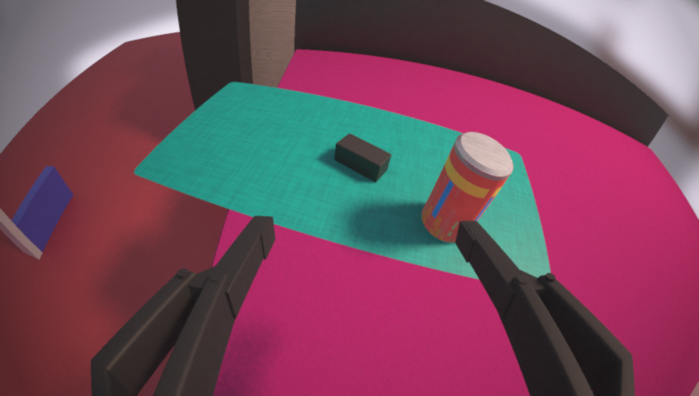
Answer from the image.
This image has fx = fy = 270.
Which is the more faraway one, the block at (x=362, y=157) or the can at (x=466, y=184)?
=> the block
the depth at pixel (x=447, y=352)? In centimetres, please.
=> 22.8 centimetres
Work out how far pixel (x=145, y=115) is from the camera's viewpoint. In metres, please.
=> 1.902 metres
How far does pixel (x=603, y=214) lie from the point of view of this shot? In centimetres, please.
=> 39.9 centimetres
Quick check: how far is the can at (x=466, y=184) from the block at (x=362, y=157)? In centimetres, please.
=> 14.8 centimetres
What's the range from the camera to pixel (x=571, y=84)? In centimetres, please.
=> 73.1 centimetres
